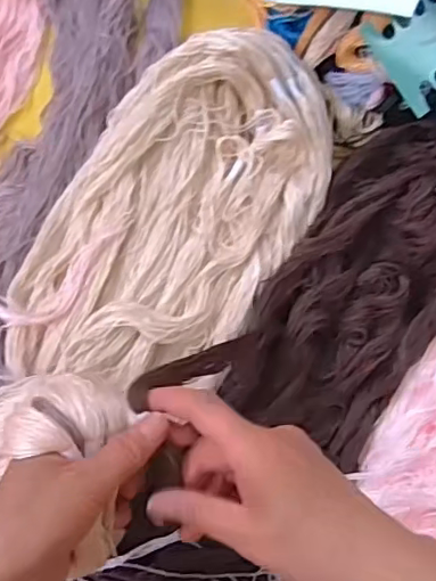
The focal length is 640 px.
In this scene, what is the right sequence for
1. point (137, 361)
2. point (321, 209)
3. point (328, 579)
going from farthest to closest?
point (321, 209) > point (137, 361) > point (328, 579)

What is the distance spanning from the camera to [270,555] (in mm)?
309

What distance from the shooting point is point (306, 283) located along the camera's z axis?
51.8 cm

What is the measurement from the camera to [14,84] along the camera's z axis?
53.5 centimetres

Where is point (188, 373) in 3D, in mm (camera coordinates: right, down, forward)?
(-19, 54, 405)

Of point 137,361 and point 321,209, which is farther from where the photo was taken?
point 321,209

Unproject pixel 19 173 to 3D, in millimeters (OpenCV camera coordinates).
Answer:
(-159, -91, 524)

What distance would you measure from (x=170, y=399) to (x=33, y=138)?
0.282 meters

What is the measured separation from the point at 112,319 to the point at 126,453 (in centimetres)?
17.1

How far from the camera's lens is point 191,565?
46.2 cm

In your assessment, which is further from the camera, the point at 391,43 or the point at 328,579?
the point at 391,43

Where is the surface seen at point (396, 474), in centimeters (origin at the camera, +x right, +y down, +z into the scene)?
(14.1, 14.7, 50.2)

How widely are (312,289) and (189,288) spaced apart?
0.098 m

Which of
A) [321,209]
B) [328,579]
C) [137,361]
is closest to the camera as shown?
[328,579]

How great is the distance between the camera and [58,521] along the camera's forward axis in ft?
0.987

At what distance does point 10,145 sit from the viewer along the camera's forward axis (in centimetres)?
52.8

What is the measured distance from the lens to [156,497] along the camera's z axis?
1.126 feet

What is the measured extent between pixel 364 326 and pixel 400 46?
21.3cm

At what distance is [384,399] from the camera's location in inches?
20.45

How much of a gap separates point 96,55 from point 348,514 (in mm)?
405

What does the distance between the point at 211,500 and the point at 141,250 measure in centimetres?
23.3

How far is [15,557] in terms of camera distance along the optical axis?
28.4cm
